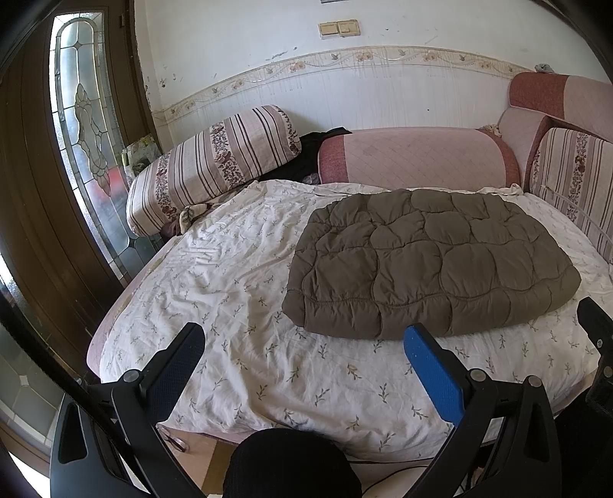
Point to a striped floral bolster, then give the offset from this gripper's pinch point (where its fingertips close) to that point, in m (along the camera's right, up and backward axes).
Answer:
(215, 164), offset (-0.325, 0.365, -0.635)

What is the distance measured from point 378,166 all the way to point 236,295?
0.627 m

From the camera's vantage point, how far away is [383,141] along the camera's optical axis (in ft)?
2.469

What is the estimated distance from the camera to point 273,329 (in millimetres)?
364

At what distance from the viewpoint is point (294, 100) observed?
0.920 metres

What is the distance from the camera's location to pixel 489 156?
63.1 centimetres

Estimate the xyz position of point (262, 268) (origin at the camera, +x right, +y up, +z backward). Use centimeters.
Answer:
(-9.4, -2.8, -51.3)

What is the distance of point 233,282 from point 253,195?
0.450 metres

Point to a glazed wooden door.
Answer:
[77, 153]

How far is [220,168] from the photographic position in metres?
0.777

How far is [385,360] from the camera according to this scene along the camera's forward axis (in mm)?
287

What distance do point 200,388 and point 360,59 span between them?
4.016 feet

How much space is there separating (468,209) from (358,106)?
76.1 centimetres

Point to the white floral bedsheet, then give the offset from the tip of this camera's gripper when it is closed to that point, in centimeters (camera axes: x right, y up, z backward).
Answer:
(229, 306), offset (-13.8, -5.9, -28.2)

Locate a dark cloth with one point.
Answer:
(314,153)

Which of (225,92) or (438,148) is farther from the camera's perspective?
(225,92)

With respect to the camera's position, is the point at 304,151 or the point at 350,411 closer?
the point at 350,411

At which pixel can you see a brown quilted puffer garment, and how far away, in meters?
(428,264), 0.302 meters

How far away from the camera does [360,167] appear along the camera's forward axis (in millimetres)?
766

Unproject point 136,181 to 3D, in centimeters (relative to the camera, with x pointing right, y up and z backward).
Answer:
(-77.9, 34.3, -84.8)

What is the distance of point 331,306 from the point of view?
1.005 ft

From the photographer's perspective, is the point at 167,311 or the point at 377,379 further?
the point at 167,311
